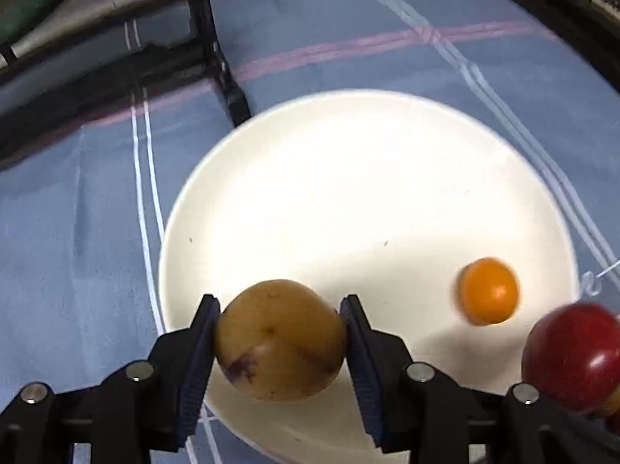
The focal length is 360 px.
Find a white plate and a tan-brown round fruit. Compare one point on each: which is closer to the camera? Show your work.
White plate: pixel (338, 167), depth ≈ 25.4 cm
Tan-brown round fruit: pixel (280, 339), depth ≈ 9.4 cm
Depths: 9.4 < 25.4
Closer to the camera: tan-brown round fruit
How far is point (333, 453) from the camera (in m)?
0.145
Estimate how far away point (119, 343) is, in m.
0.204
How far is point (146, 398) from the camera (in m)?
0.071
